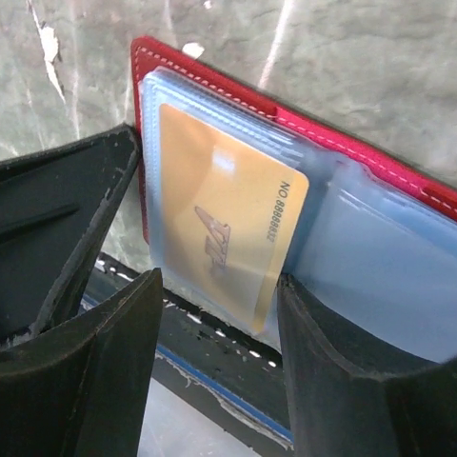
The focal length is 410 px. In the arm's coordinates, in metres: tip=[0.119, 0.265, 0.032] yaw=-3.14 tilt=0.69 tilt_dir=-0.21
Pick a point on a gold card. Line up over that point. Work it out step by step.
Gold card: pixel (232, 192)
Spot straight below the gripper: (234, 262)
Error right in the image ~ -0.001 m
Error up in the image ~ 0.031 m
Image right, in the arm's axes = (cos(yaw), sin(yaw)) = (cos(-3.14), sin(-3.14)) = (-1.000, -0.002)
Image up, in the arm's axes = (-sin(yaw), cos(yaw)) = (0.002, -1.000)
Move = error right * image right + error up * image up = -0.001 * (-1.000, -0.002) + 0.031 * (0.002, -1.000) = (0.001, -0.031) m
Target = tip + move = (0.119, 0.265) + (0.001, -0.031) = (0.120, 0.234) m
Distance to move = sqrt(0.001**2 + (-0.031)**2) = 0.031 m
Lined up to begin with (within 0.02 m)? 0.031 >= 0.02, so no
